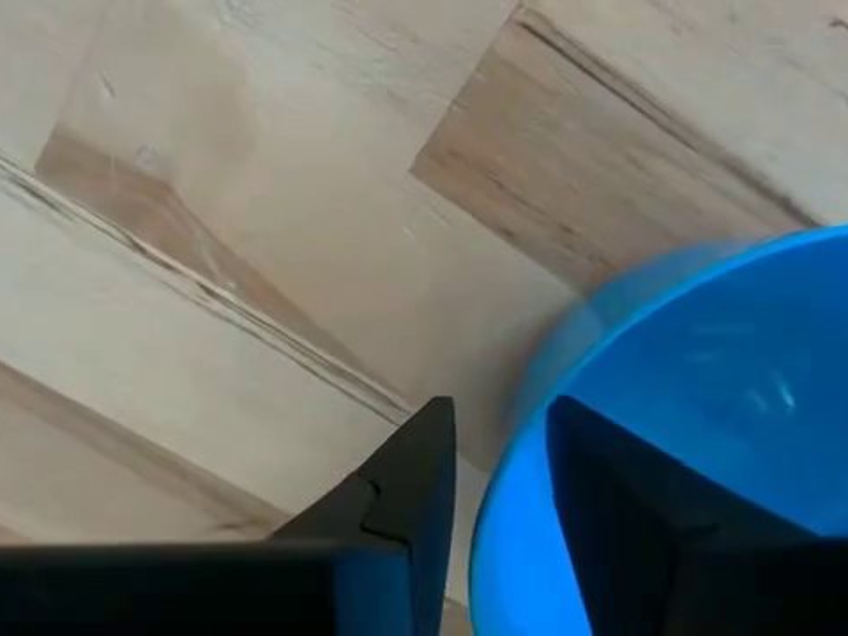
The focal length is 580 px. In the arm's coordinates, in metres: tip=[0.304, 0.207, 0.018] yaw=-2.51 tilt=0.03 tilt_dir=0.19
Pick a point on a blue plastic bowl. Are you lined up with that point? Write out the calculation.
Blue plastic bowl: pixel (794, 355)
Spot straight below the gripper: (504, 361)
Gap right in the picture ~ 0.066 m
Gap up in the picture ~ 0.002 m
Picture right, in the arm's axes = (cos(yaw), sin(yaw)) = (cos(-2.51), sin(-2.51)) = (-0.807, -0.590)
Picture up, in the arm's axes = (-sin(yaw), cos(yaw)) = (0.590, -0.807)
Move = gap right * picture right + gap up * picture up = 0.066 * (-0.807, -0.590) + 0.002 * (0.590, -0.807) = (-0.052, -0.041) m
Goal = tip + move = (0.304, 0.207) + (-0.052, -0.041) = (0.252, 0.166) m
Distance to move = sqrt((-0.052)**2 + (-0.041)**2) = 0.066 m
Lined up (within 0.02 m)? 0.066 >= 0.02, so no
